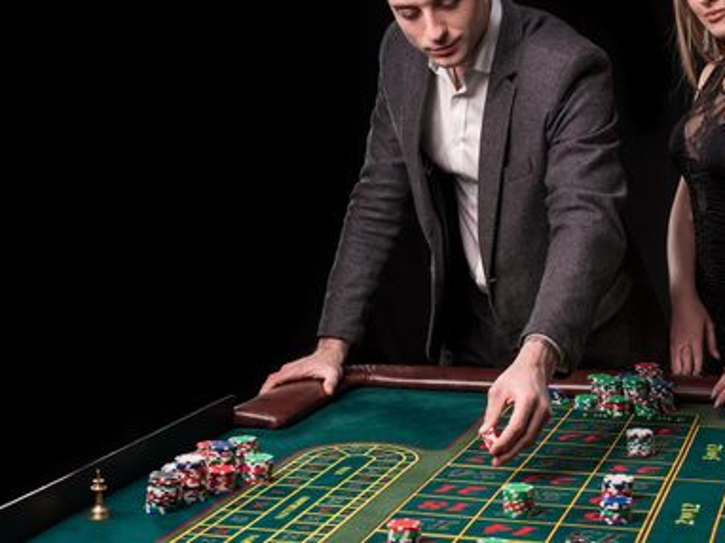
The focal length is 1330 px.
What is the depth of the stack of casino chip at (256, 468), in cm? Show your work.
Edge pixels: (258, 451), (257, 484)
Actual size ≈ 5.9 cm
Apparent size = √((258 - 257)² + (484 - 451)²) = 33 px
Distance from the camera = focal length · actual size / apparent size = 1330 · 5.9 / 33 = 237.8 cm
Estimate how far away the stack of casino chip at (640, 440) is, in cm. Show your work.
Edge pixels: (625, 442), (656, 442)
Actual size ≈ 5.8 cm
Apparent size = 656 - 625 = 31 px
Distance from the camera = focal length · actual size / apparent size = 1330 · 5.8 / 31 = 248.8 cm
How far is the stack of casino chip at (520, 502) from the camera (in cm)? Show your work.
Edge pixels: (517, 482), (517, 517)
Actual size ≈ 5.8 cm
Apparent size = 517 - 482 = 35 px
Distance from the camera = focal length · actual size / apparent size = 1330 · 5.8 / 35 = 220.4 cm
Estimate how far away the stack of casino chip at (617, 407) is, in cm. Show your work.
Edge pixels: (598, 405), (630, 405)
Actual size ≈ 6.8 cm
Apparent size = 630 - 598 = 32 px
Distance from the camera = focal length · actual size / apparent size = 1330 · 6.8 / 32 = 282.6 cm
